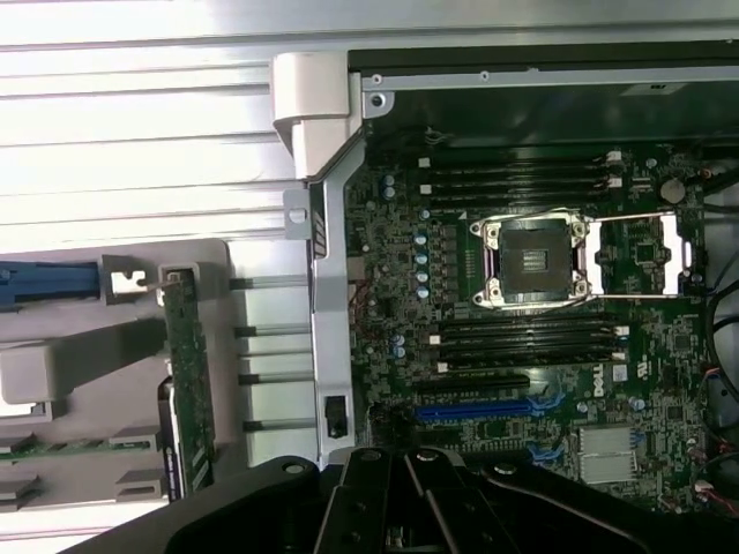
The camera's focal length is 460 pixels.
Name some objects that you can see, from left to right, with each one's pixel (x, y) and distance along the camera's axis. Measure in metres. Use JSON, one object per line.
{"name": "blue plastic part", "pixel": [20, 282], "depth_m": 0.255}
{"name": "green RAM module", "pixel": [44, 449], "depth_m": 0.352}
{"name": "green computer motherboard", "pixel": [465, 341], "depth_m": 0.361}
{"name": "blue plastic part", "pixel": [529, 406], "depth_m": 0.358}
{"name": "blue plastic part", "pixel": [538, 455], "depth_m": 0.359}

